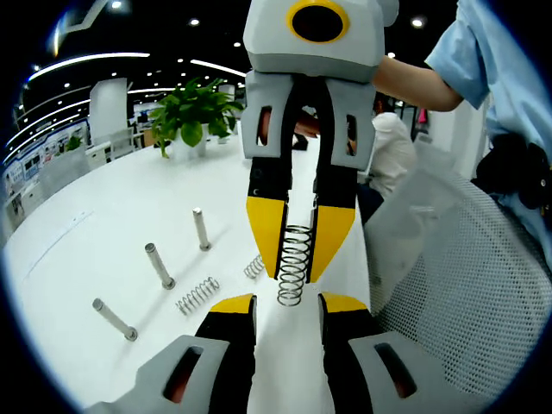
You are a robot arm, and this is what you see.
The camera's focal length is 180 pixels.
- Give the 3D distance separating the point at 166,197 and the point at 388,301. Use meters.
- 0.445 meters
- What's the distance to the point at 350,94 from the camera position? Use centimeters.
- 9.1 centimeters
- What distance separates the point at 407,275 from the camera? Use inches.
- 7.2 inches
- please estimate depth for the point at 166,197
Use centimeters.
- 34.3 centimeters
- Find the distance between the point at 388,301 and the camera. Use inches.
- 7.2 inches
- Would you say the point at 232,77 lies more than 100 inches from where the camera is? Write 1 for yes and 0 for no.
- 1
